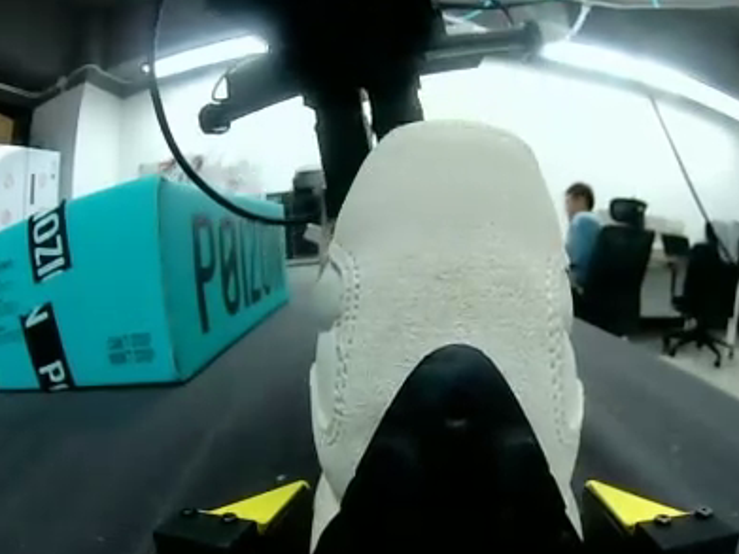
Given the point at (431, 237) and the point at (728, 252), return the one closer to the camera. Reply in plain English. The nearer to the camera, of the point at (431, 237) and the point at (728, 252), is the point at (431, 237).
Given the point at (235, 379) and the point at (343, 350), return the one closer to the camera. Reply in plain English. The nearer to the camera, of the point at (235, 379) and the point at (343, 350), is the point at (343, 350).
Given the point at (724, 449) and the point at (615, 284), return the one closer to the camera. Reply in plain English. The nearer to the camera, of the point at (724, 449) and the point at (615, 284), is the point at (724, 449).
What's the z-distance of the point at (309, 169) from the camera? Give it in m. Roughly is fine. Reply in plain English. The point at (309, 169) sits 3.02 m from the camera.
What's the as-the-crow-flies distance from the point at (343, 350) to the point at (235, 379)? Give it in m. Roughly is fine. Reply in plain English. Straight-line distance, the point at (343, 350) to the point at (235, 379): 0.23 m.
